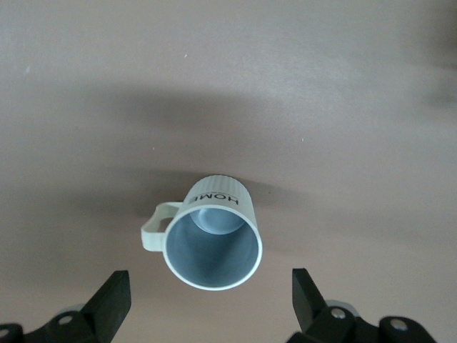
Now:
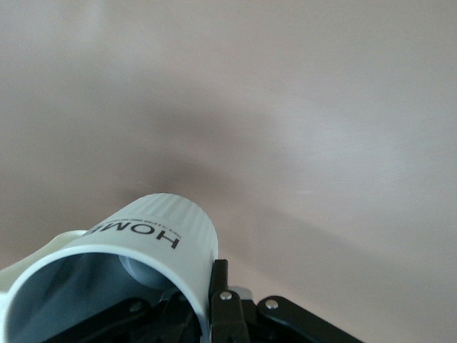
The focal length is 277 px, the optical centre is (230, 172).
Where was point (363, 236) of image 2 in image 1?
[101, 102]
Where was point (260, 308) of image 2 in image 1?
on the gripper
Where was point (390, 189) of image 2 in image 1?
[103, 41]
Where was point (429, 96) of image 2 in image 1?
out of view
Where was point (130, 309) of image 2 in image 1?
on the gripper
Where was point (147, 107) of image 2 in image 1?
out of view
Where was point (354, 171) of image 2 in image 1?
[60, 33]
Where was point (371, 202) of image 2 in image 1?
[92, 62]
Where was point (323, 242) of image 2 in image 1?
[68, 120]
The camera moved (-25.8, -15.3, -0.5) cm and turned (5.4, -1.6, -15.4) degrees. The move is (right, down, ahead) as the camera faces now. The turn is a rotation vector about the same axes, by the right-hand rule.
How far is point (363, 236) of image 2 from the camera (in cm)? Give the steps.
In image 1: (101, 102)
Lens distortion: small
Corrected for the turn = (101, 102) rotated by (-5.4, 1.6, 15.4) degrees = (132, 100)
Disparity in x = 132 - 363 = -231 px
Pixels from centre = 132 - 230 = -98 px
Depth = (focal length * move right - pixels from centre * move ahead) / disparity = (277 * (-25.8) - (-98) * (-0.5)) / (-231) = (-7146.6 - 49) / (-231) = -7195.6 / (-231) = 31.1 cm
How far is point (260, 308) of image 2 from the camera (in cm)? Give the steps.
In image 1: it moves with the camera, so can't triangulate
Estimated depth ~ 10.8 cm
